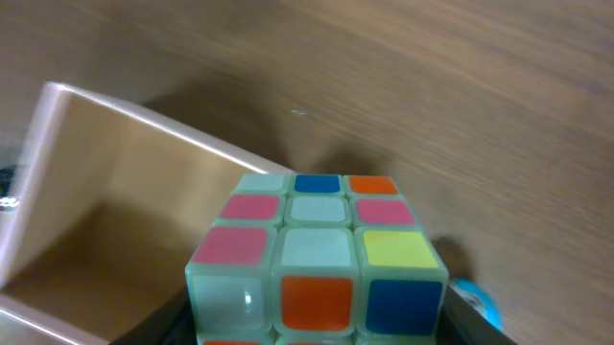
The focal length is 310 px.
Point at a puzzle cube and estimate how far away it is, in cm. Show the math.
Position in the image: (314, 258)
Opposite edges: (272, 282), (358, 282)
Size in pixels = 358 − 272 = 86 px
Physical size ≈ 1.9 cm
Distance = focal length × physical size ÷ size in pixels = 310 × 1.9 ÷ 86 = 6.8 cm
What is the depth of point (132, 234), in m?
0.341
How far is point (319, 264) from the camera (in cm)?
6.9
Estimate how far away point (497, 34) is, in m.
0.307
